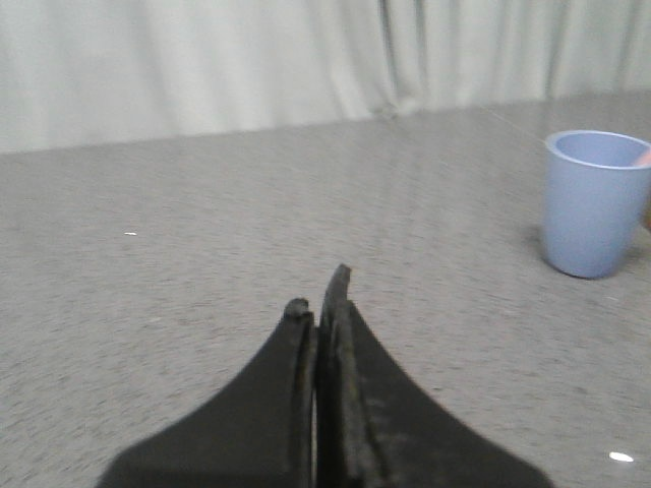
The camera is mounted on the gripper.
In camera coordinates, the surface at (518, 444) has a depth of 28.6 cm.
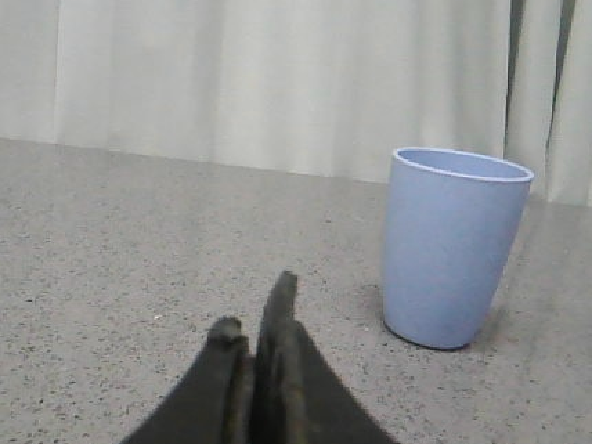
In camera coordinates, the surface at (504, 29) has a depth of 74.9 cm.
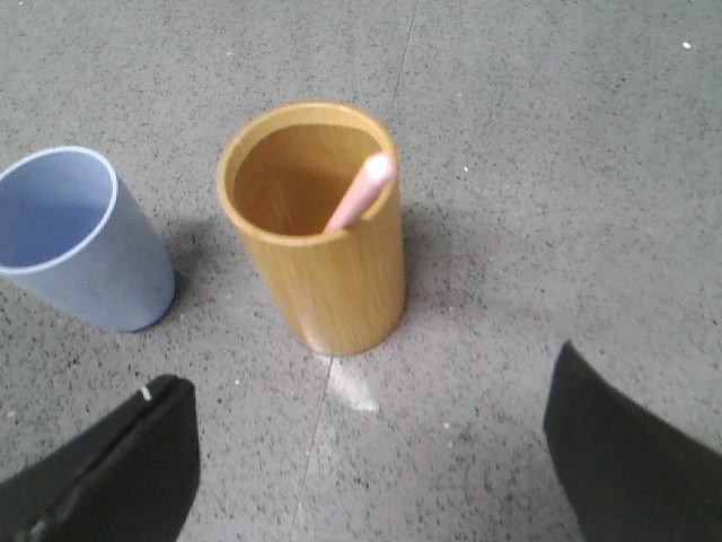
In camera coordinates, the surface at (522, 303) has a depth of 34.3 cm.
